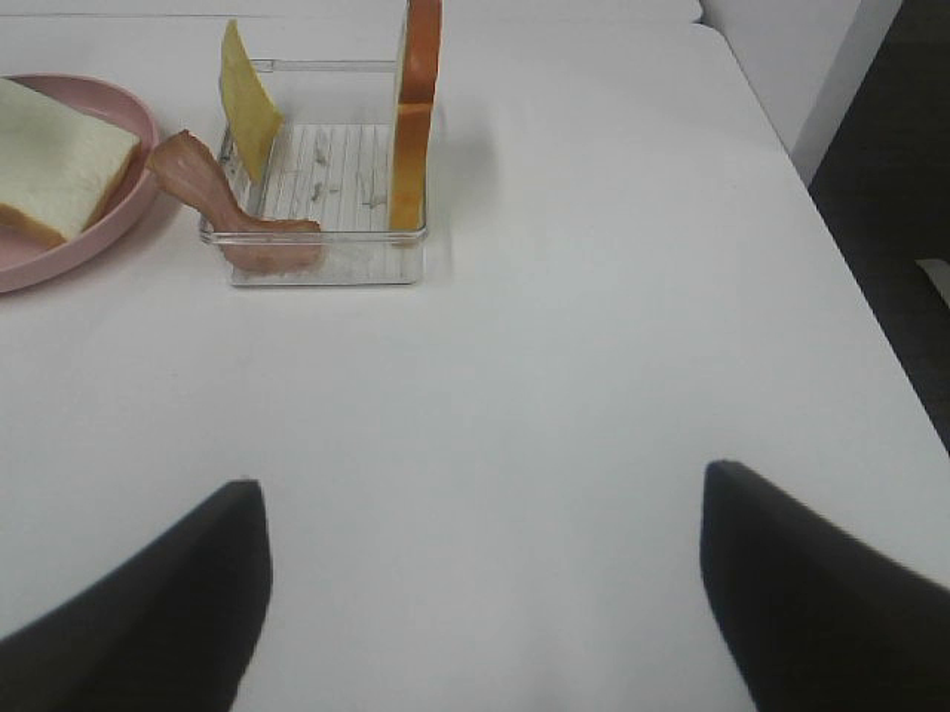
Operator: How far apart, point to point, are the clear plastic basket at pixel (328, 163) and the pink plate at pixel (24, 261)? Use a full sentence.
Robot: The vector from the clear plastic basket at pixel (328, 163) to the pink plate at pixel (24, 261) has a length of 20.7 cm.
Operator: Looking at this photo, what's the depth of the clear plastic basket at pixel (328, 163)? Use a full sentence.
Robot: Relative to the camera, the clear plastic basket at pixel (328, 163) sits at a depth of 54.5 cm.
